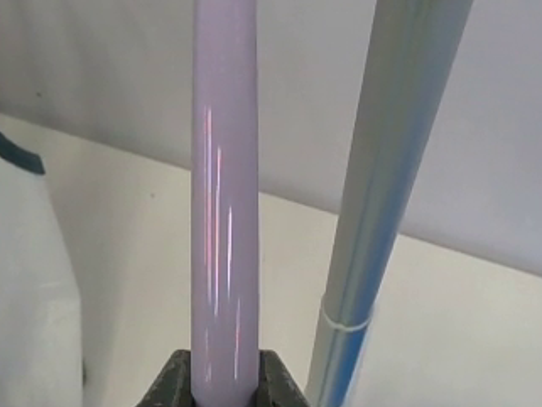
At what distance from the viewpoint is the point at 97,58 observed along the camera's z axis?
66.0cm

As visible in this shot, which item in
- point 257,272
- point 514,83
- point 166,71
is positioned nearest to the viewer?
point 257,272

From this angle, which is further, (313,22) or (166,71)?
(166,71)

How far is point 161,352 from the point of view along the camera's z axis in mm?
624

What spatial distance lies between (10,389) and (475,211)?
46.4cm

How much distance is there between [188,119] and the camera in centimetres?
69.1

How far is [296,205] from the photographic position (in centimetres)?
73.2

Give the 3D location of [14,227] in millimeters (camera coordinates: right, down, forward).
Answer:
(-186, 17, 473)

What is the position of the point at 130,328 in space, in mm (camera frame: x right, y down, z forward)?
(-137, 122, 635)

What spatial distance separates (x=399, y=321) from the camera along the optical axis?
0.66 meters

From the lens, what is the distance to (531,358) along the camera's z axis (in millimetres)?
654

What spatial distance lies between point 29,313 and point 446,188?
1.322ft

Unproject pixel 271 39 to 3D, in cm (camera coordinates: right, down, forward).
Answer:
(-0.1, -13.8, 57.9)

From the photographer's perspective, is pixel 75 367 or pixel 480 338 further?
pixel 480 338

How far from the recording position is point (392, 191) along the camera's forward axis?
187 millimetres

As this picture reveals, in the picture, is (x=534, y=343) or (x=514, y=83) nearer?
(x=514, y=83)

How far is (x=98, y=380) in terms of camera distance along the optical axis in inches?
23.70

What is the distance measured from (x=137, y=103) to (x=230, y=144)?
1.968 feet

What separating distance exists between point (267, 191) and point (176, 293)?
16.1 centimetres

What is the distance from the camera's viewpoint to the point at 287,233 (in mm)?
711

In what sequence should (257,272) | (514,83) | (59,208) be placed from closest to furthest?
1. (257,272)
2. (514,83)
3. (59,208)

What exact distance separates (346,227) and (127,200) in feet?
1.77

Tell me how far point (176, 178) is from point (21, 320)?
27.2 cm
